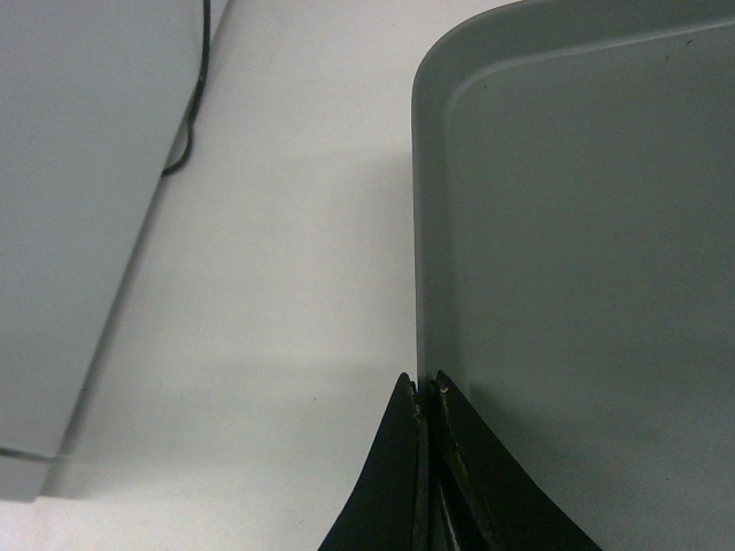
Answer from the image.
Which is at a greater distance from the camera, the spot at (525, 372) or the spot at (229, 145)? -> spot at (229, 145)
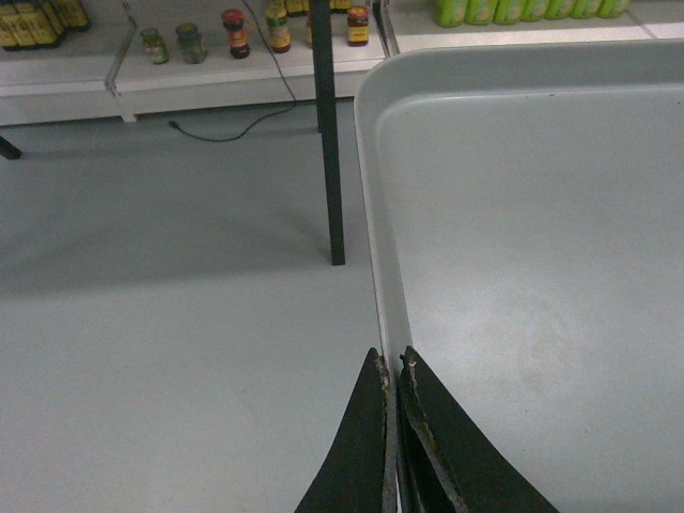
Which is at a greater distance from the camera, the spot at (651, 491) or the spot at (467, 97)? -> spot at (467, 97)
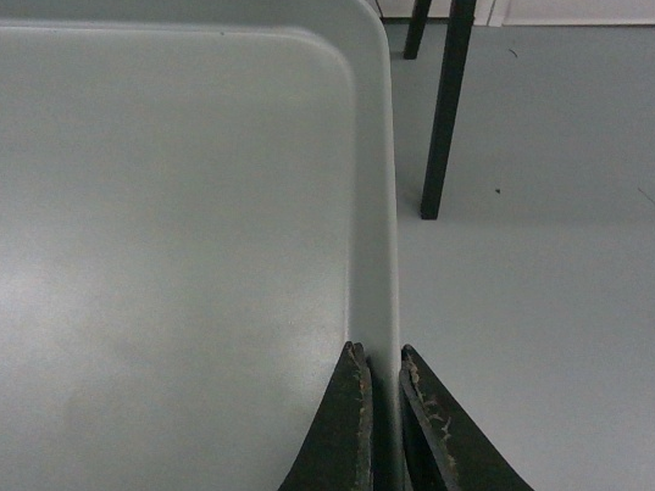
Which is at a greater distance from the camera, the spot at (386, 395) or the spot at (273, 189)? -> spot at (273, 189)
